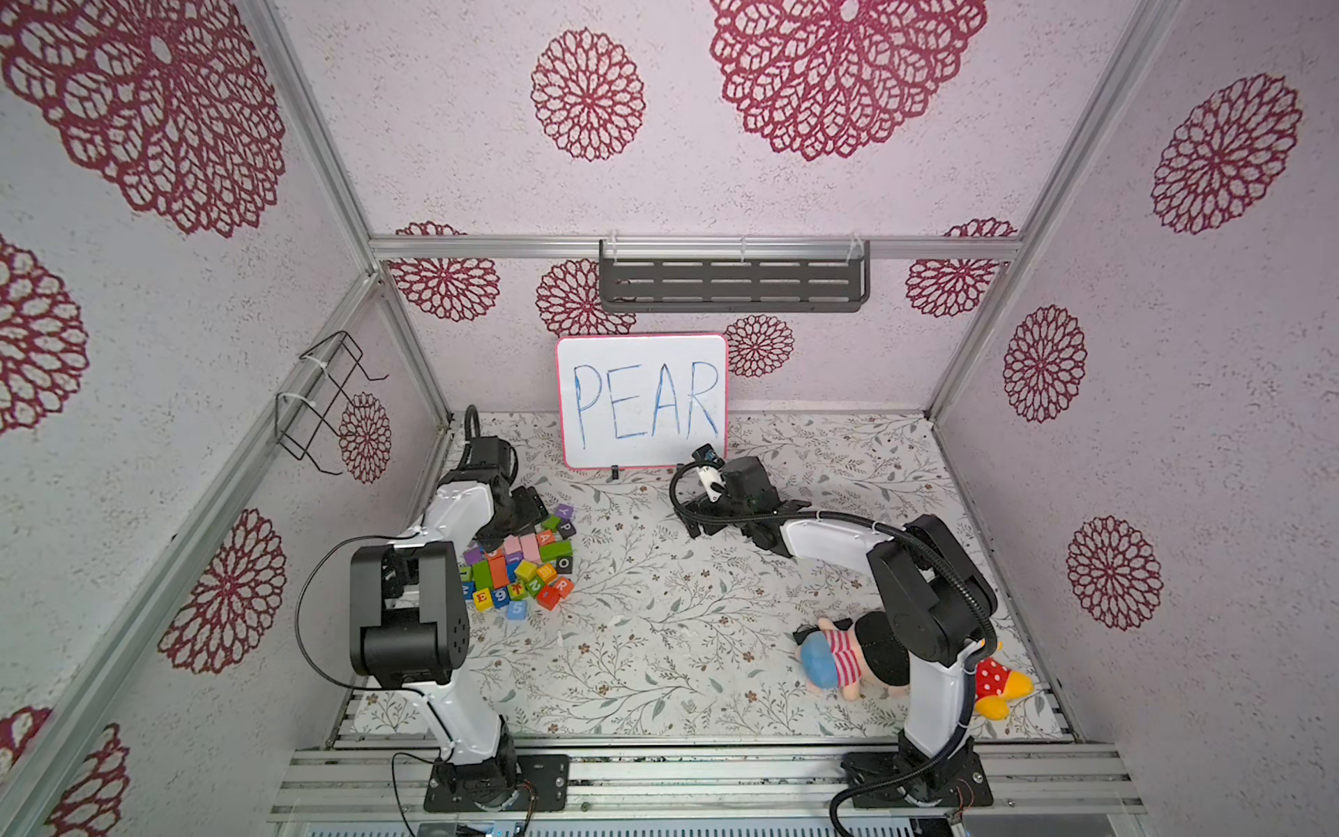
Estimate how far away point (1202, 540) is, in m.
0.66
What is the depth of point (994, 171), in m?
0.87
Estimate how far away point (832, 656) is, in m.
0.81
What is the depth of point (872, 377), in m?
1.22
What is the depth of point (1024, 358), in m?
0.99
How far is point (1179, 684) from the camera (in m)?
0.69
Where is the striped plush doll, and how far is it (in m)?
(831, 658), 0.807 m
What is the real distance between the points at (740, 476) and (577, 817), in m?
0.54
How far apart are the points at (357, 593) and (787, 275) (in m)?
0.83
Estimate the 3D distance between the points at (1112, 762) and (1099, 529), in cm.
35.1
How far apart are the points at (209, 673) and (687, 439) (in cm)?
82.5
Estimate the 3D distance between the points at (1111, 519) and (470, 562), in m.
1.07
